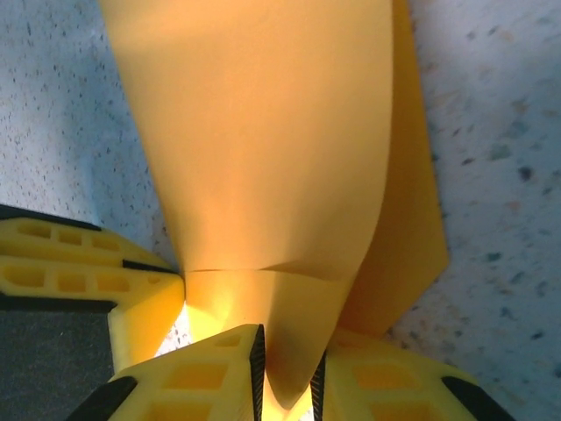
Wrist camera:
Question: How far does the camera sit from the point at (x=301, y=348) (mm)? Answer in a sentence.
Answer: The z-distance from the camera to the point at (x=301, y=348) is 88 mm.

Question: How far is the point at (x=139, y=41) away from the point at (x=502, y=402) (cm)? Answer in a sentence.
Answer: A string stretched from the point at (x=139, y=41) to the point at (x=502, y=402) would measure 14.3 cm.

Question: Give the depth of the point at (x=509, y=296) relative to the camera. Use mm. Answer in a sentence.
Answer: From the viewpoint of this photo, the point at (x=509, y=296) is 66 mm away.

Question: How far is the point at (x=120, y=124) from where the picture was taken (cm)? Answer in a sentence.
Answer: The point at (x=120, y=124) lies at roughly 13.6 cm from the camera.

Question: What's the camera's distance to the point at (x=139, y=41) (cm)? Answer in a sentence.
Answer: The distance between the lens and the point at (x=139, y=41) is 11.6 cm.

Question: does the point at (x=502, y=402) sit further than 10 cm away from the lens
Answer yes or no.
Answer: no

